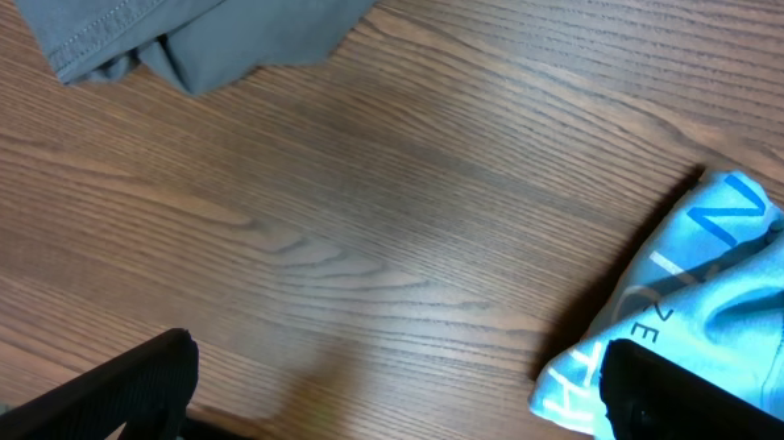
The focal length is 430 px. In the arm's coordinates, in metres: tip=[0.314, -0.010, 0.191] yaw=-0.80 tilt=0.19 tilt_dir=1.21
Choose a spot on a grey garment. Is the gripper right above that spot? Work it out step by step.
Grey garment: at (203, 20)
Where the gripper would land: (426, 171)
Error right in the image: about -0.108 m
Error up in the image: about 0.087 m
Image right, in the arm's axes = (cos(yaw), sin(yaw)) = (cos(-0.80), sin(-0.80)) = (0.697, -0.717)
Image up, in the arm's axes = (-sin(yaw), cos(yaw)) = (0.717, 0.697)
Move = error right * image right + error up * image up = -0.108 * (0.697, -0.717) + 0.087 * (0.717, 0.697) = (-0.013, 0.138) m
Target = tip + move = (0.314, -0.010) + (-0.013, 0.138) = (0.301, 0.128) m
Length of the move = sqrt((-0.013)^2 + 0.138^2) = 0.139 m
Lined up (within 0.02 m)? 0.139 >= 0.02, so no
